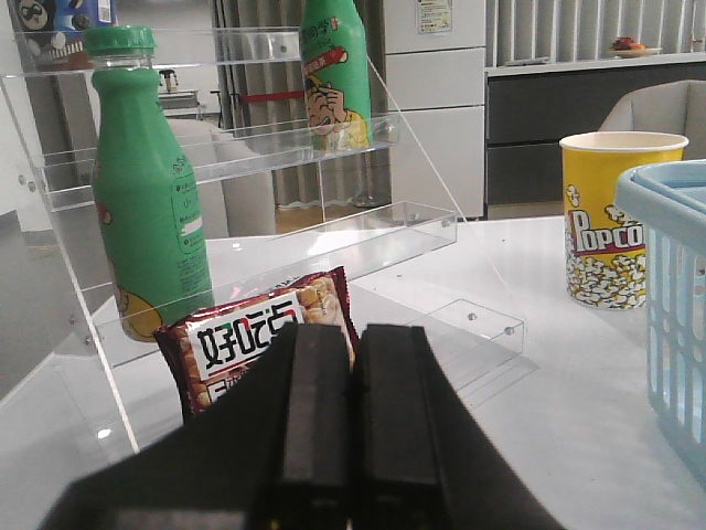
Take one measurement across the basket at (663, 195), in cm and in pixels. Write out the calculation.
Physical size: about 19.0 cm
Opposite edges: (660, 163), (660, 423)
Size in the image = 423 - 163 = 260 px
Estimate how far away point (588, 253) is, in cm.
58.4
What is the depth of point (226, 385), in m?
0.349
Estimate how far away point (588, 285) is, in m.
0.596
